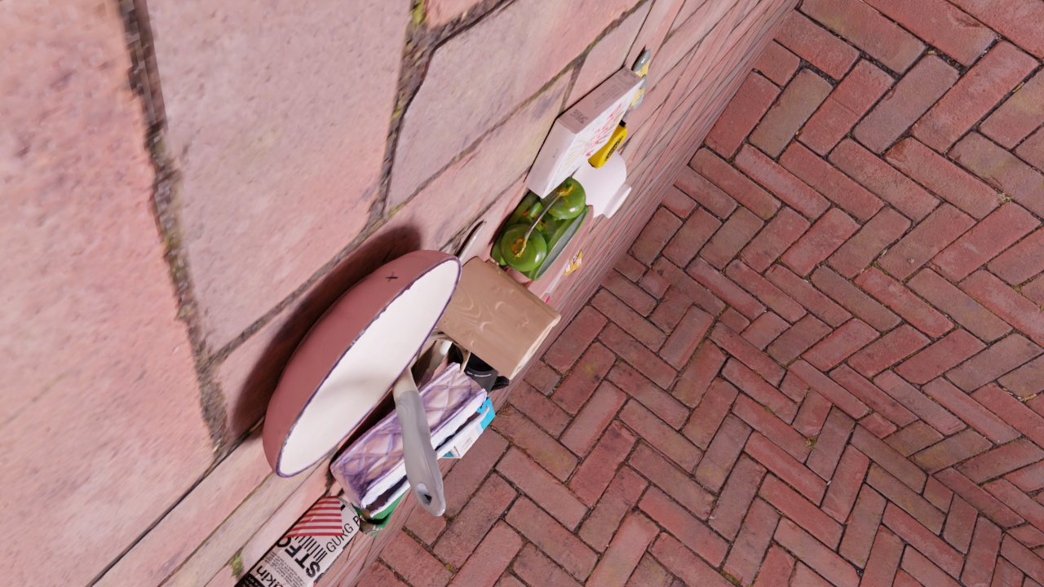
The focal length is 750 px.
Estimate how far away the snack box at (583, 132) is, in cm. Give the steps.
Opposite edges: (525, 184), (639, 75)
Actual size across the view ≈ 15.7 cm
Apparent size = √((639 − 525)² + (184 − 75)²) = 158 px
Distance = focal length × actual size ÷ apparent size = 750 × 15.7 ÷ 158 = 74.5 cm
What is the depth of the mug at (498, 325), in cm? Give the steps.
Opposite edges: (461, 267), (549, 333)
Actual size across the view ≈ 11.4 cm
Apparent size = √((549 − 461)² + (333 − 267)²) = 110 px
Distance = focal length × actual size ÷ apparent size = 750 × 11.4 ÷ 110 = 77.7 cm
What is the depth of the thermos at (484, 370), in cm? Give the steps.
Opposite edges: (467, 356), (508, 385)
Actual size across the view ≈ 7.3 cm
Apparent size = √((508 − 467)² + (385 − 356)²) = 50 px
Distance = focal length × actual size ÷ apparent size = 750 × 7.3 ÷ 50 = 109.5 cm
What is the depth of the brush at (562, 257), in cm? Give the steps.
Opposite edges: (507, 274), (593, 208)
Actual size across the view ≈ 13.3 cm
Apparent size = √((593 − 507)² + (274 − 208)²) = 108 px
Distance = focal length × actual size ÷ apparent size = 750 × 13.3 ÷ 108 = 92.4 cm
